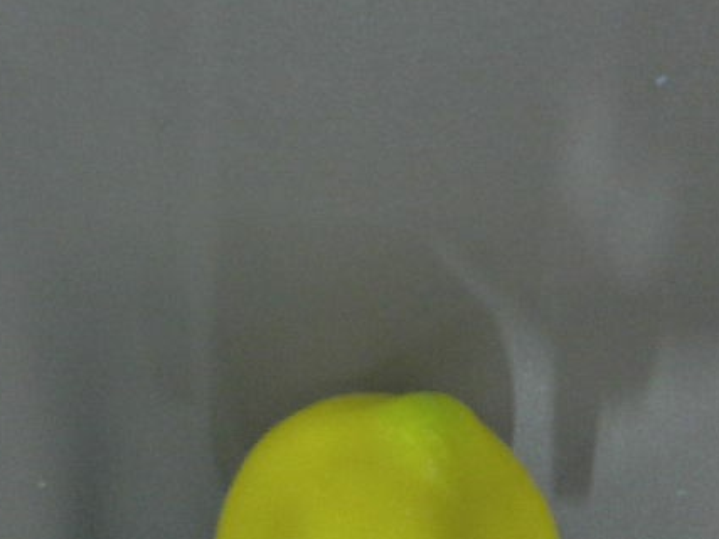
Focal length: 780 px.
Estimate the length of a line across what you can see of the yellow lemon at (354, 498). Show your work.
Real size ≈ 5.5 cm
Edge pixels: (228, 498), (541, 498)
Size in pixels = 541 - 228 = 313 px
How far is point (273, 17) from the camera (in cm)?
13.9
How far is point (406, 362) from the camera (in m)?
0.158
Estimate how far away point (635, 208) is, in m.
0.145
